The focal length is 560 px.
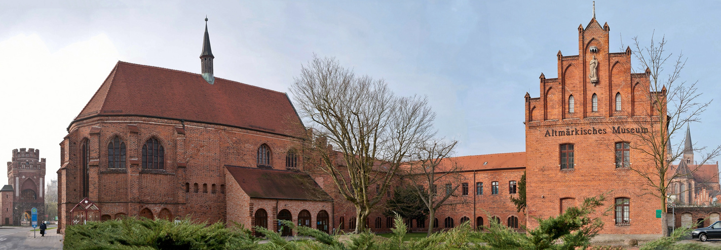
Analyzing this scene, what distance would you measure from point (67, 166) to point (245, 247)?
119 feet

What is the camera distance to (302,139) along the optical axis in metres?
37.3

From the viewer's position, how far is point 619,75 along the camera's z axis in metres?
28.7

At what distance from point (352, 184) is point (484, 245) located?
29.1 meters

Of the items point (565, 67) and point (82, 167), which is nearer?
point (565, 67)

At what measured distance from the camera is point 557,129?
1178 inches

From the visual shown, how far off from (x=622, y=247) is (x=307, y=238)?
10.5 ft

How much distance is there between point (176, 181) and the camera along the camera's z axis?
3748 centimetres

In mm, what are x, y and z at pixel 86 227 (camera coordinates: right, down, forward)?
(-6685, 2507, 13653)

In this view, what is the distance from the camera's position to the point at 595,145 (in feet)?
96.0

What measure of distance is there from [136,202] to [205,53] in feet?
45.7

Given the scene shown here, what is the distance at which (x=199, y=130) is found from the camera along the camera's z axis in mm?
39135

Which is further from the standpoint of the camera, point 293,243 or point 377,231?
point 377,231

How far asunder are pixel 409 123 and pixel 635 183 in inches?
524

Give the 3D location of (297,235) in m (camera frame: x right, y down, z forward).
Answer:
(-0.71, 1.24, 6.28)

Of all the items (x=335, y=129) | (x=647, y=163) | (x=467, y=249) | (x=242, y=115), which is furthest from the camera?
(x=242, y=115)

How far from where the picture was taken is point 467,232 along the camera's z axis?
17.0 feet

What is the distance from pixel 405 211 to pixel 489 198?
767 cm

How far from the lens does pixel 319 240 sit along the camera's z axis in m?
5.35

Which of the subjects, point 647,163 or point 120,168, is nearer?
point 647,163

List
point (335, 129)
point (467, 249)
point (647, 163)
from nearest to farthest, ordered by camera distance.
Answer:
1. point (467, 249)
2. point (647, 163)
3. point (335, 129)

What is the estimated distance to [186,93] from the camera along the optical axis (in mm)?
40661

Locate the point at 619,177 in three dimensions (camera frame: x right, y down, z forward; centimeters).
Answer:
(1339, 271, 2892)
